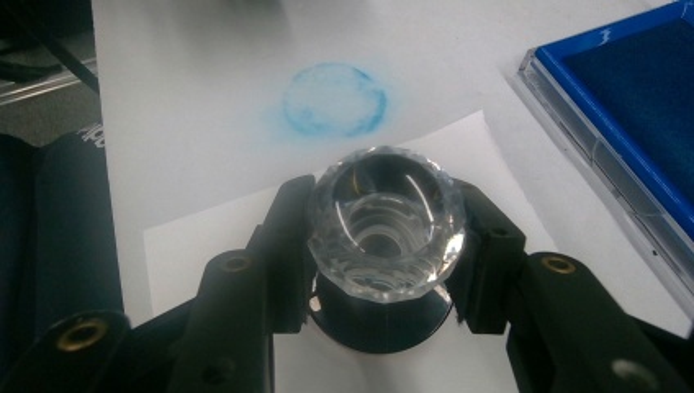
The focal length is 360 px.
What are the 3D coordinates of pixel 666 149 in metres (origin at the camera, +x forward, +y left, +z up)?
(0.135, -0.123, 0.018)

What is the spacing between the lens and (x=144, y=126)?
165 millimetres

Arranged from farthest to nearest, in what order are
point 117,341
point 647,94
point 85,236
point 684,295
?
point 85,236, point 647,94, point 684,295, point 117,341

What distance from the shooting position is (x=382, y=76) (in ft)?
0.569

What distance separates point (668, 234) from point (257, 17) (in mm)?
210

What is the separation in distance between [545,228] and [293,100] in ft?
0.399

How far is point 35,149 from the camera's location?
231mm

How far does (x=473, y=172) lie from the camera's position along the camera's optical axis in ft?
0.488

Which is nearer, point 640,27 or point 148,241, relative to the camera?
point 148,241

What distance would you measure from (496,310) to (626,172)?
0.100 meters

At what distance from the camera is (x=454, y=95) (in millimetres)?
167

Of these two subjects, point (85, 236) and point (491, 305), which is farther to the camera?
point (85, 236)

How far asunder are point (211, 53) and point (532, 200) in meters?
0.168

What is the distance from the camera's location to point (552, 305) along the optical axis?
2.34 inches

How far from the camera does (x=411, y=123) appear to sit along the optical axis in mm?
161

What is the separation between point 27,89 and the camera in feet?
3.305

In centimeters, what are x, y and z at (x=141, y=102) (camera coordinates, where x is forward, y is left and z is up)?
(17.1, 9.9, 4.5)

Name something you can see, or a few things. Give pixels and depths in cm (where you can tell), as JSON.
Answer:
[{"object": "stamp", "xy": [385, 223]}, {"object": "paper sheet", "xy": [213, 234], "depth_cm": 14.1}]
